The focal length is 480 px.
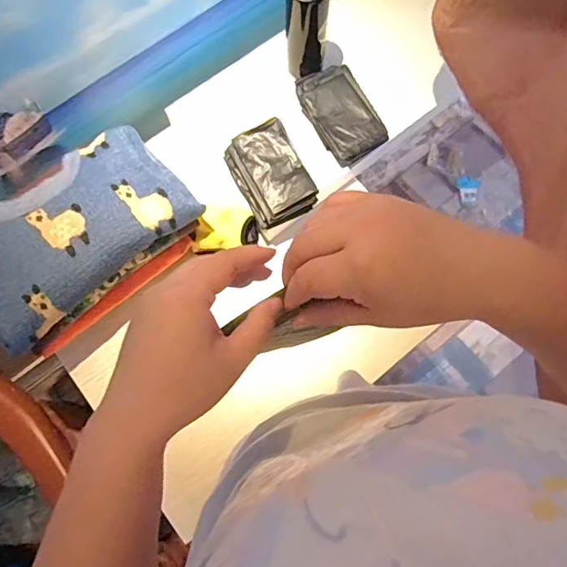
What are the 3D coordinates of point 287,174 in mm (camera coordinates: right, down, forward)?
(7, -177, 782)

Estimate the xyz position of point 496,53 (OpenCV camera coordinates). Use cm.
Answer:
(29.5, -31.8, 66.6)

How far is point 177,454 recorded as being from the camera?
71.9 cm

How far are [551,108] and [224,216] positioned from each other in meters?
0.51

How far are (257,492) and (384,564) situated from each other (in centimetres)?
9.7

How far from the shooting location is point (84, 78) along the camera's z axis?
0.75 metres

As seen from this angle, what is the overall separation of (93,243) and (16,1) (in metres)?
0.31

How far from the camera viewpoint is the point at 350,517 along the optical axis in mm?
234

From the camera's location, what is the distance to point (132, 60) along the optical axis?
80.3 cm

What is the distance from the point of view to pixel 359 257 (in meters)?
0.27

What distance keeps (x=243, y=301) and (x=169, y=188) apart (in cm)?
41.6

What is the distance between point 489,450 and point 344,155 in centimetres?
64.7

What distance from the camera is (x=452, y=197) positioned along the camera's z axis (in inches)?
66.19

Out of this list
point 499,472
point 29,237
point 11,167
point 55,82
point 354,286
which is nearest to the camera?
point 499,472

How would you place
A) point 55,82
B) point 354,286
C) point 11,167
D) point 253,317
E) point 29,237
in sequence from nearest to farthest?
point 354,286 < point 253,317 < point 29,237 < point 55,82 < point 11,167

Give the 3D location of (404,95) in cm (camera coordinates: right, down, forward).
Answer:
(21.3, -33.1, 84.6)

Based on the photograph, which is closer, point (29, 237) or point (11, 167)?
point (29, 237)

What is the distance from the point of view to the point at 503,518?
211 millimetres

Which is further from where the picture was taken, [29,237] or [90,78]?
[90,78]

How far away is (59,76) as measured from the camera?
0.72 meters

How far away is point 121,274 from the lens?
2.352 feet

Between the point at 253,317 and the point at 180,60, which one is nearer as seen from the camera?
the point at 253,317

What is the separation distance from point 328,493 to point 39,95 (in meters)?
0.73
